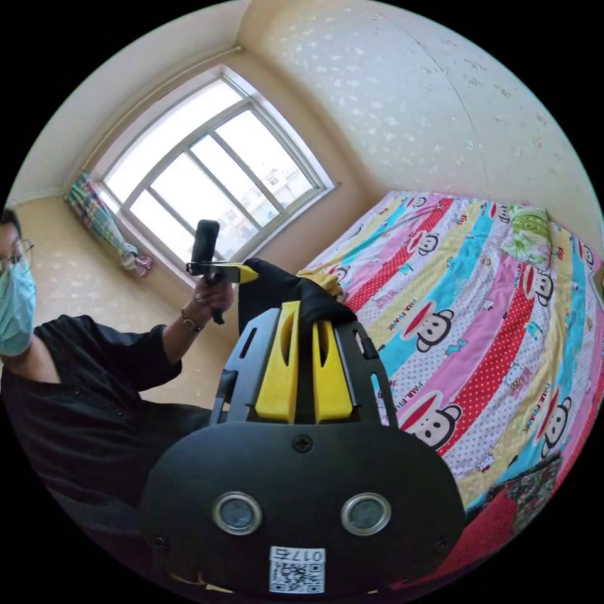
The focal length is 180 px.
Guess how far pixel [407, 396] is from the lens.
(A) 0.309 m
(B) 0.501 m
(B) 0.501 m
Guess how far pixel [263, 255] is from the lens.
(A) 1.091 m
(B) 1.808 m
(B) 1.808 m
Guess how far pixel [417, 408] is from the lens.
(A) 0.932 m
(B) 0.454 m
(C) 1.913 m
(B) 0.454 m
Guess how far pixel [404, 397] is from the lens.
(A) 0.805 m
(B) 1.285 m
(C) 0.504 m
(C) 0.504 m
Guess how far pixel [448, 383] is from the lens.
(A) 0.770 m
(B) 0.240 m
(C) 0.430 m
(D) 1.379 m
(C) 0.430 m
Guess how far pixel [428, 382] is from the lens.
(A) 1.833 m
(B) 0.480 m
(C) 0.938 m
(B) 0.480 m
